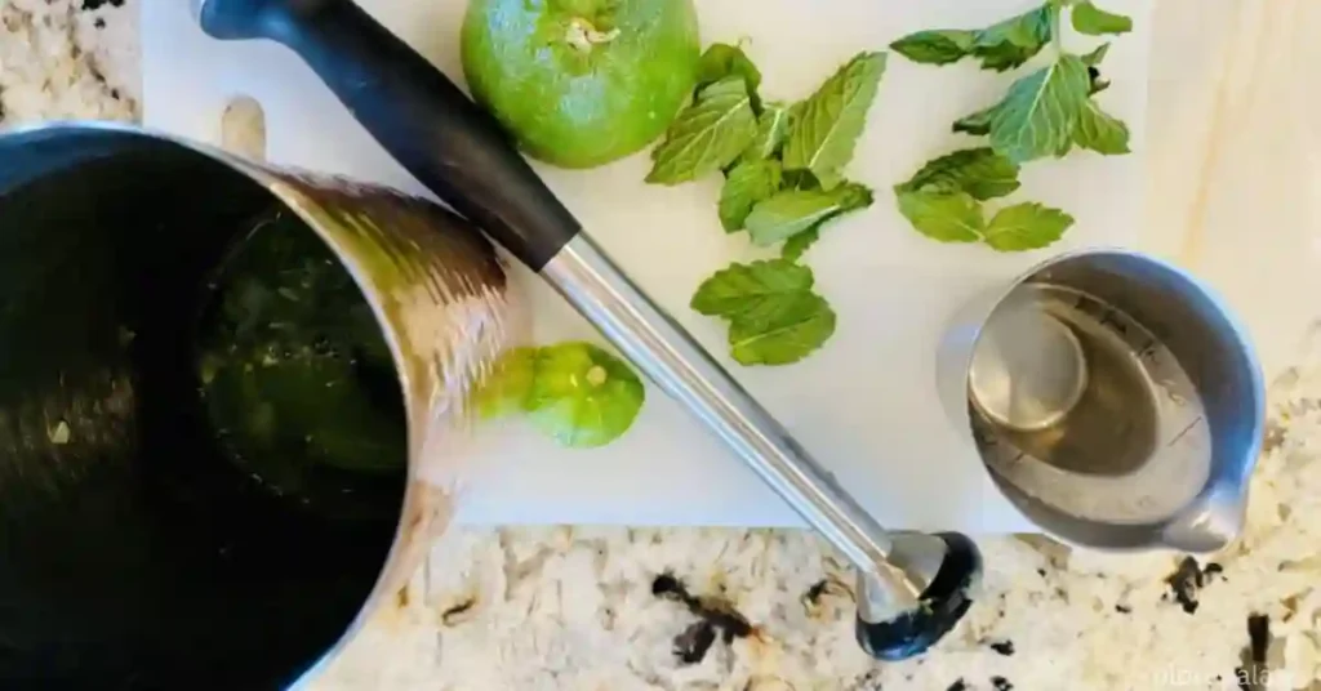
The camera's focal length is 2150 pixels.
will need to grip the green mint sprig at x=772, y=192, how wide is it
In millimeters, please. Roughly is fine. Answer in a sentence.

From the image, the width of the green mint sprig at x=772, y=192 is estimated at 58 mm.

